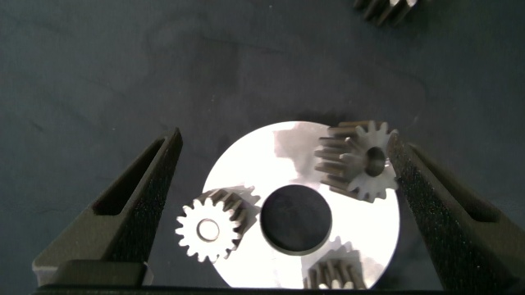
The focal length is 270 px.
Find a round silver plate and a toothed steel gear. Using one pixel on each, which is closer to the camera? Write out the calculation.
Round silver plate: at (268, 161), depth ≈ 18.8 cm
Toothed steel gear: at (212, 222), depth ≈ 16.6 cm
Compare the depths: 16.6 < 18.8
Closer: toothed steel gear
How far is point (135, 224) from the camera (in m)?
0.08
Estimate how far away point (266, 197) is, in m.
0.19
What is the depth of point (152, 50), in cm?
19.8
